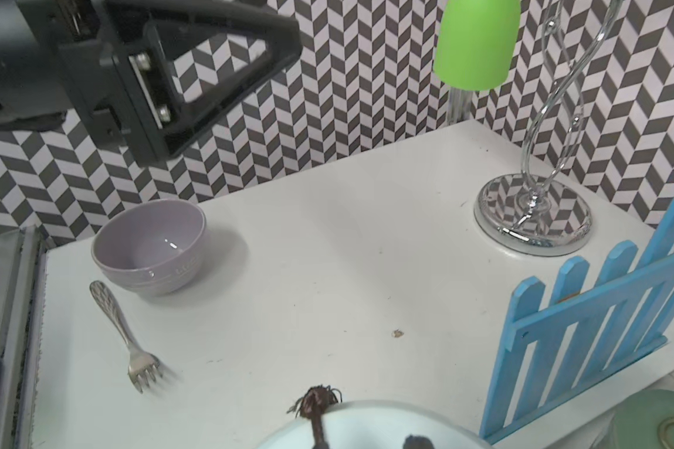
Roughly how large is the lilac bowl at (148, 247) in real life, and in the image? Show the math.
Physical size ≈ 12.2 cm
Opposite edges: (91, 247), (205, 247)
Apparent size = 205 − 91 = 114 px
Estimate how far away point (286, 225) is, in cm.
51.9
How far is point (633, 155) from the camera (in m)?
0.496
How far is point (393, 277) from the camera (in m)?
0.449
